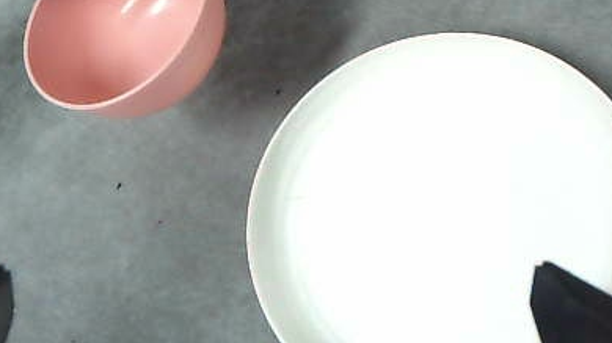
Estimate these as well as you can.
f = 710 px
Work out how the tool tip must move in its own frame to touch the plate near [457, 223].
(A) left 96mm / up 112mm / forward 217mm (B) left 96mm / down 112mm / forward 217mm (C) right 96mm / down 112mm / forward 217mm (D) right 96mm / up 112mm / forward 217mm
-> C
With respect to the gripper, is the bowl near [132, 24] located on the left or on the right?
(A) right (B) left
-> B
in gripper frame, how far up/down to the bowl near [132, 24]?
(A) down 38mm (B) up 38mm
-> A
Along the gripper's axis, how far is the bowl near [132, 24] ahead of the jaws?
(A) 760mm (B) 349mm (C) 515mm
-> B
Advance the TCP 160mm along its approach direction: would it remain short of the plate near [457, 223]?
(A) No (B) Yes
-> B
